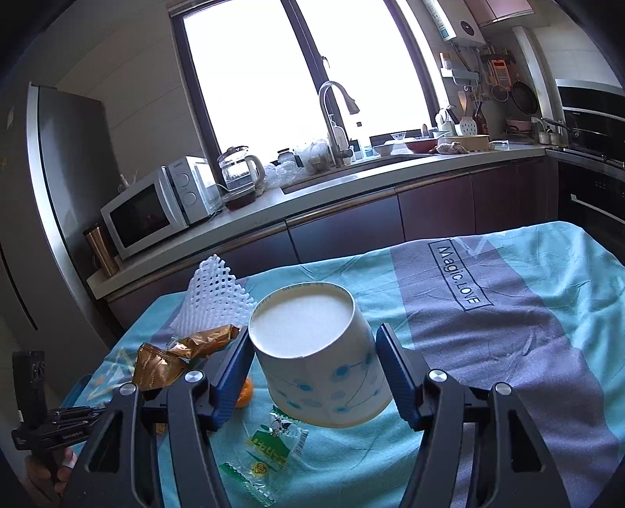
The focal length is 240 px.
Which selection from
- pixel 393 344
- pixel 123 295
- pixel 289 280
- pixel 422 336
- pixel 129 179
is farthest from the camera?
pixel 129 179

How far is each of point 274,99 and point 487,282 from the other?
1.304 metres

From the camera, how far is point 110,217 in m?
0.684

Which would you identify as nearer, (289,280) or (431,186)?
(289,280)

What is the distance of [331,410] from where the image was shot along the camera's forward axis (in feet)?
0.351

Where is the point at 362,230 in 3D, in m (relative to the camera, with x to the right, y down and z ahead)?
(0.142, -0.118, 0.685)

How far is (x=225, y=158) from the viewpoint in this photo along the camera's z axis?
916 millimetres

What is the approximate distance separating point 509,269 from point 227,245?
640 mm

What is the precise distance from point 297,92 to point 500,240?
4.089 feet

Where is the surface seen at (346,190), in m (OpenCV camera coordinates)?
(0.090, -0.222, 0.633)

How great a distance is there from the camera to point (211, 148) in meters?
1.050

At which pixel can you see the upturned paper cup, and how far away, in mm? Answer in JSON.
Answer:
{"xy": [316, 351], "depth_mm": 89}

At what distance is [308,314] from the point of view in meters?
0.110

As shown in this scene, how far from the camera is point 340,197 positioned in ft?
2.093

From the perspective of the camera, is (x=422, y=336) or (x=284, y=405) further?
(x=422, y=336)

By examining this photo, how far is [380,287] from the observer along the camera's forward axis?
0.312 meters

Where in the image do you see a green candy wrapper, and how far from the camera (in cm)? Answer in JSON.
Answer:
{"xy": [270, 449], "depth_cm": 14.3}

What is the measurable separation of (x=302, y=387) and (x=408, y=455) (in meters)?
0.106

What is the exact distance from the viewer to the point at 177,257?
619mm
